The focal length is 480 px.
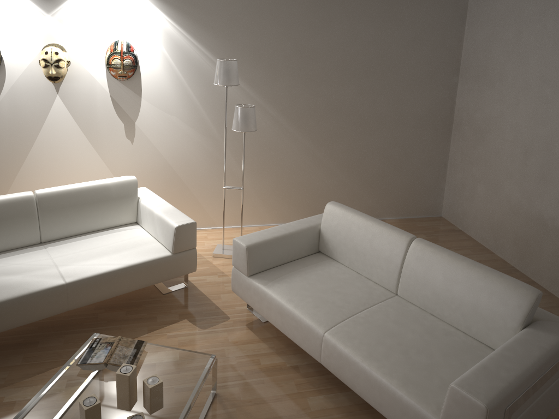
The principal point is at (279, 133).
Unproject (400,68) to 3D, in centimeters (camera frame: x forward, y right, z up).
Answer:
(472, 119, 64)

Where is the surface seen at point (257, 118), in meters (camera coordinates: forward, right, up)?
(4.49, -0.21, 0.14)

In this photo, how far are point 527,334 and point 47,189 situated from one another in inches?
121

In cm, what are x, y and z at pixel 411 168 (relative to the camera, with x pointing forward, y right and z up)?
(500, 138, -37)

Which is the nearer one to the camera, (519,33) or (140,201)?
(140,201)

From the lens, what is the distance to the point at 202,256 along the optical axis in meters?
4.06

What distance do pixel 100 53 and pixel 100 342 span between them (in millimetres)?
2428

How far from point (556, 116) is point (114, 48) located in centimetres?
358

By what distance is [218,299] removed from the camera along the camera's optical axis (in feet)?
11.3

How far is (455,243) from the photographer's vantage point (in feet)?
14.9

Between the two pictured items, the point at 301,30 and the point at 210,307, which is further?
the point at 301,30

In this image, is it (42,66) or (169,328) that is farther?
(42,66)

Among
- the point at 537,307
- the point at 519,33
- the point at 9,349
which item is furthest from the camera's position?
the point at 519,33

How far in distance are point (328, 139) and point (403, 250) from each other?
1967 millimetres

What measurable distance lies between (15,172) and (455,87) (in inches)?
166

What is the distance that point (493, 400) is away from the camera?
6.02 feet

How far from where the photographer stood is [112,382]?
2274 mm

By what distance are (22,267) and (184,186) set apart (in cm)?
169

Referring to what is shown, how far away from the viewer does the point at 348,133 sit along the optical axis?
4.74 meters

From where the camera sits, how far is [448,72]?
191 inches

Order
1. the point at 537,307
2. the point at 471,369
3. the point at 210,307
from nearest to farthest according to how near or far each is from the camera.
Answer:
the point at 471,369
the point at 537,307
the point at 210,307

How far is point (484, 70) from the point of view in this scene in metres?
4.50

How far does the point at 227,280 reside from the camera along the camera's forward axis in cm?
371
